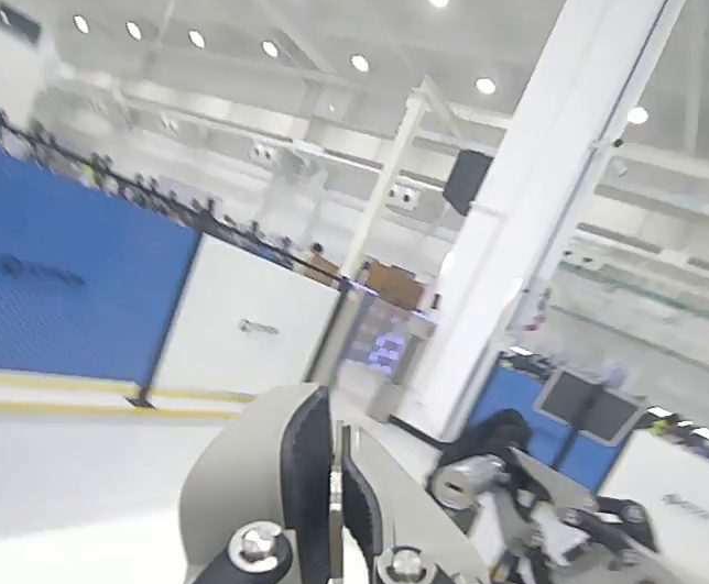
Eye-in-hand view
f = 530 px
**Which is nearer in depth, the spot at (426,466) or the key seen at (337,505)? Return JSON.**
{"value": "key seen at (337,505)"}

**I'd like to know which is nearer the camera: the spot at (364,395) or the spot at (34,359). Return JSON.**
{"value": "spot at (34,359)"}

**Estimate how far the key seen at (337,505) lies from the spot at (364,395) in the physical scene. I need it in cm. Return JSON.**
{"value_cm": 486}

**quick q: the spot at (433,57) under 1600 centimetres from the cam? Return JSON.**
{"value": true}

**Nearer to camera: the spot at (356,412), or the spot at (173,233)? Return JSON.**
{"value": "spot at (173,233)"}

